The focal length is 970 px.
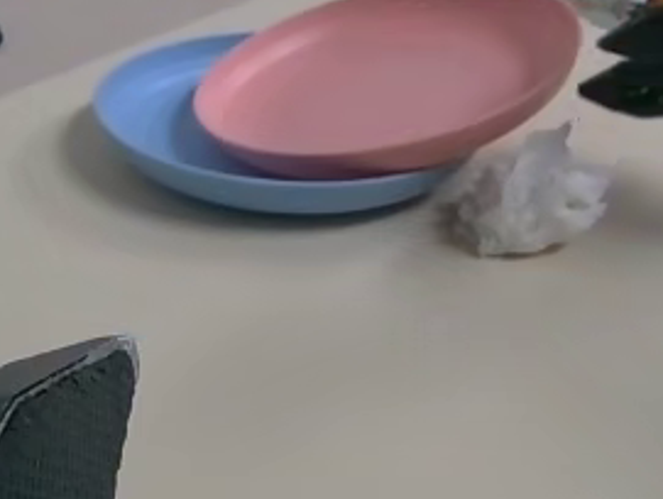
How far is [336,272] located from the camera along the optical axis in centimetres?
39.7

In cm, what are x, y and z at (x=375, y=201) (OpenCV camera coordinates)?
(2.0, -2.0, 42.6)

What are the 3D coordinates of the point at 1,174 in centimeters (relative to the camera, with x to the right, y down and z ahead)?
(-15.1, -3.4, 45.9)

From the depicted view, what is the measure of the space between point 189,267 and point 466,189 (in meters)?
0.145

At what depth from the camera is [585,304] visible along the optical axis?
385mm

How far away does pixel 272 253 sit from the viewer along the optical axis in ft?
1.340

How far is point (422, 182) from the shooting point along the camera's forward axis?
43.2cm

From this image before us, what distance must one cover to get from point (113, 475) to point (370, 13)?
1.608 feet

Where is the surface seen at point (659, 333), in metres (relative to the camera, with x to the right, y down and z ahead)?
(0.125, 0.033, 0.367)

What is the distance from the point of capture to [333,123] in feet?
1.612

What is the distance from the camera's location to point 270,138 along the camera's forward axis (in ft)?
1.584

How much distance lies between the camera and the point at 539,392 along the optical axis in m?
0.333

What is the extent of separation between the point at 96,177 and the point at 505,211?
190 mm

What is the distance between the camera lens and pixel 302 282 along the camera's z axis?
388 mm

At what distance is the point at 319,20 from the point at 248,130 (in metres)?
0.110

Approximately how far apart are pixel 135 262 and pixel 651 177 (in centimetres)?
26.1

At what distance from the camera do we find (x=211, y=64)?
0.562 meters
